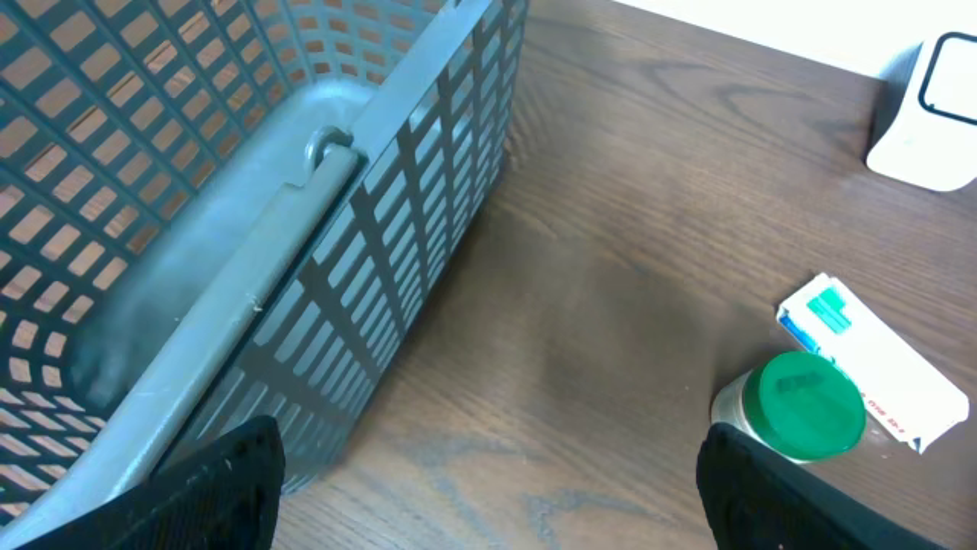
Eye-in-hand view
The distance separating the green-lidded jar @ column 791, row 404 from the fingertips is 29 cm.
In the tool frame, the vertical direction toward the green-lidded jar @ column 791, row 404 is down.
